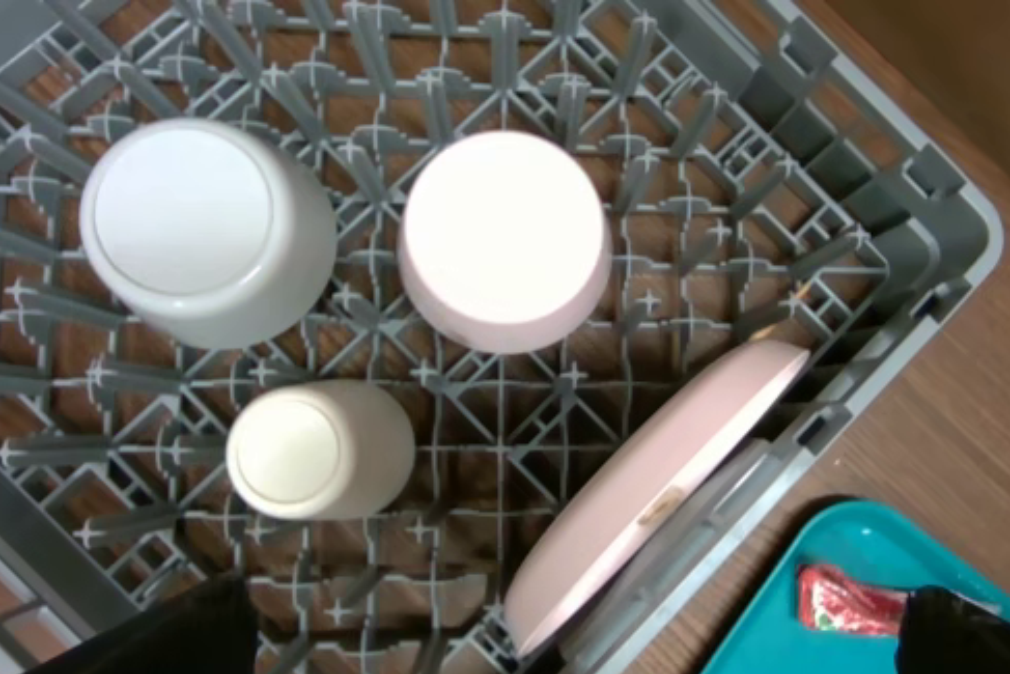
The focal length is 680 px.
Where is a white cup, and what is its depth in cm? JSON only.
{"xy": [208, 214], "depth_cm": 31.4}
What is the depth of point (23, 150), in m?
0.394
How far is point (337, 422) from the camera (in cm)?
29.0
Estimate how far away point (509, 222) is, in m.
0.330
